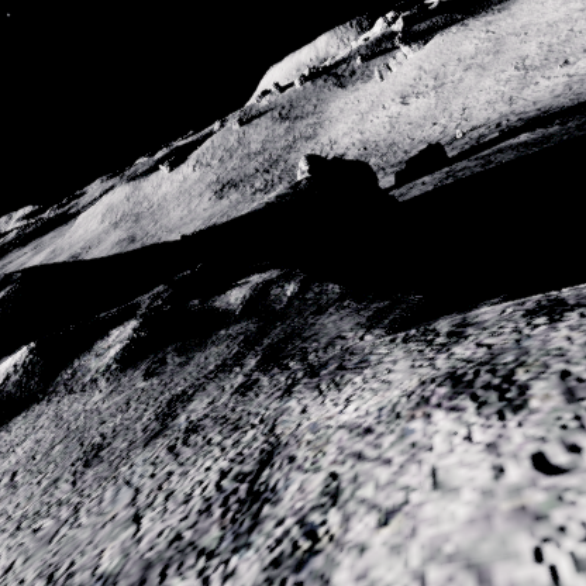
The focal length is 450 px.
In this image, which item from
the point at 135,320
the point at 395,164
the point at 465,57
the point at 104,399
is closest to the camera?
the point at 104,399

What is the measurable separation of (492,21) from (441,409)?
252ft

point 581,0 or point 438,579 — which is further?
point 581,0

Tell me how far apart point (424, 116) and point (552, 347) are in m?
55.2

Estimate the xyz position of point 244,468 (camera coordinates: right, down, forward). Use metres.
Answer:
(-0.15, 0.56, 1.42)

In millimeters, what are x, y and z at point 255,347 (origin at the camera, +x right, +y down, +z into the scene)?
(-204, 335, 2722)

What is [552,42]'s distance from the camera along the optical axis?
4259 cm

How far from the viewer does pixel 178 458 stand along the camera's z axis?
5.73 feet

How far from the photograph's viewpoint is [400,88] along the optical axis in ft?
222

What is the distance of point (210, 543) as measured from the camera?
1155mm

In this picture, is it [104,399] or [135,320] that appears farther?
[135,320]

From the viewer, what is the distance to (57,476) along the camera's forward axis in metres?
2.20

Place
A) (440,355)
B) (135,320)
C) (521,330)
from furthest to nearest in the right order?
(135,320) > (440,355) > (521,330)

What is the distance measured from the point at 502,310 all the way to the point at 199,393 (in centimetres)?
157

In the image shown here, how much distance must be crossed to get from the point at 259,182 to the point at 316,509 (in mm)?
72576

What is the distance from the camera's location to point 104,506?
5.47 ft

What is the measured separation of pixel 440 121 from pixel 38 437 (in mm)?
48161

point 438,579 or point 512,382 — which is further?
point 512,382

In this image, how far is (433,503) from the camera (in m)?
0.82

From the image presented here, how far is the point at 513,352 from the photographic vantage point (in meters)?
1.23

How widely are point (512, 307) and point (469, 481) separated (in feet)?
3.17

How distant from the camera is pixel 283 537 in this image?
999mm

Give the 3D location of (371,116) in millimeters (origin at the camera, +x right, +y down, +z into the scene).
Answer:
(11958, -25465, 67890)
